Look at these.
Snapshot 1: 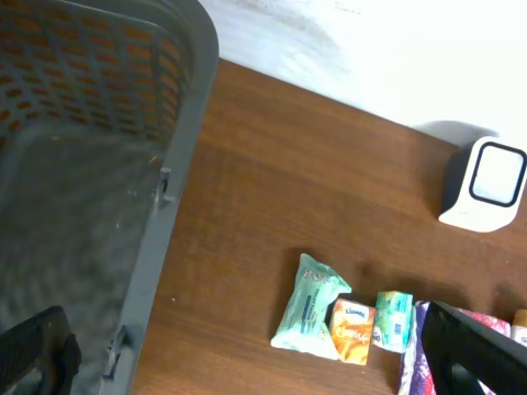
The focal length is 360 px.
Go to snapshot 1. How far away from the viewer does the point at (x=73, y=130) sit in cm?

48 cm, roughly.

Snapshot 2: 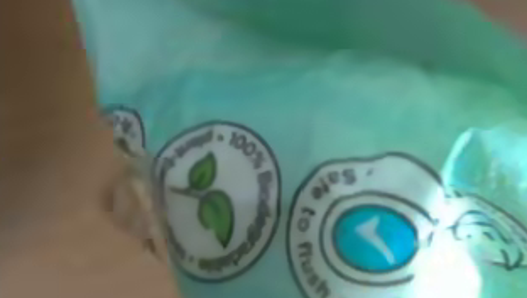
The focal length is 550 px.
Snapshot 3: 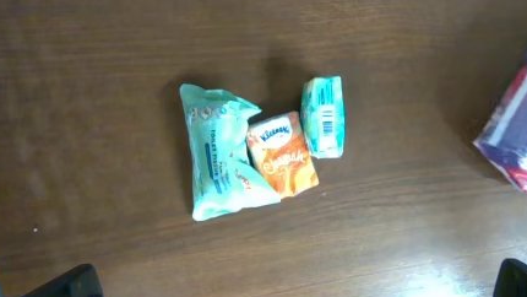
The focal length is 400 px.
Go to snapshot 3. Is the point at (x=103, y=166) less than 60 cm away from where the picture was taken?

yes

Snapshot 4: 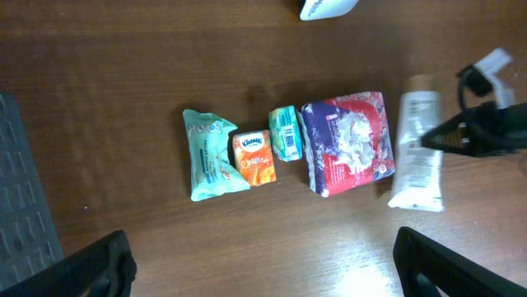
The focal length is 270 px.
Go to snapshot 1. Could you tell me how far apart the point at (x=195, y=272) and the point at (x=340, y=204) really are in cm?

It comes to 24 cm.

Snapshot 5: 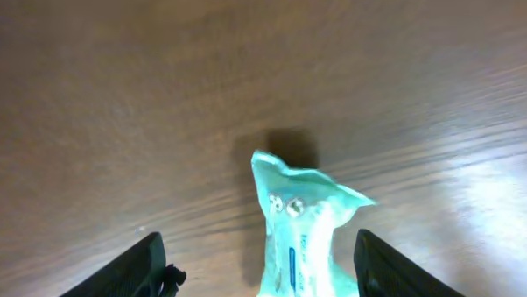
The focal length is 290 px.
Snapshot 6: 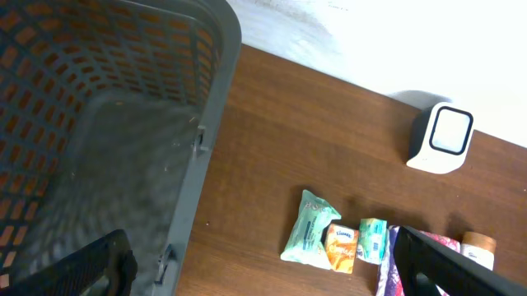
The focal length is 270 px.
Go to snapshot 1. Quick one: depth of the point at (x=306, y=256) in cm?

Approximately 50 cm.

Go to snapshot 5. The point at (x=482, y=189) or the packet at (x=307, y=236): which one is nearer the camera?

It's the packet at (x=307, y=236).

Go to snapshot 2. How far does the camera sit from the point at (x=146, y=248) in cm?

Somewhere near 15 cm.

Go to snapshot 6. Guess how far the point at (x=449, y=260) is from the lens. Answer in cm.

I'd estimate 7 cm.

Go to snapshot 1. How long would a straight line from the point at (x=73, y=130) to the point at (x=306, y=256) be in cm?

That's roughly 37 cm.

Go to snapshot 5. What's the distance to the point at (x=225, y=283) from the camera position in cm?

About 24 cm from the camera.

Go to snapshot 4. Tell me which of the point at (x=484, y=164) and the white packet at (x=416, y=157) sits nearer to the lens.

The white packet at (x=416, y=157) is nearer.

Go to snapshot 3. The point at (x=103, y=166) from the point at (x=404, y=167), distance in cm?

It's about 31 cm.

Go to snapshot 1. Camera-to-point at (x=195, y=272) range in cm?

Looks like 49 cm.

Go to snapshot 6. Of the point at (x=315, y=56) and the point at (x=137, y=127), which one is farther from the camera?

I think the point at (x=315, y=56).

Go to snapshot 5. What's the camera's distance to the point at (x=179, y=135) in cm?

I'd say 21 cm.

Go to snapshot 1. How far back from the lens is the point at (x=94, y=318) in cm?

Around 43 cm.

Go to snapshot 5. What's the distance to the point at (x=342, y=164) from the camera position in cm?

Approximately 22 cm.

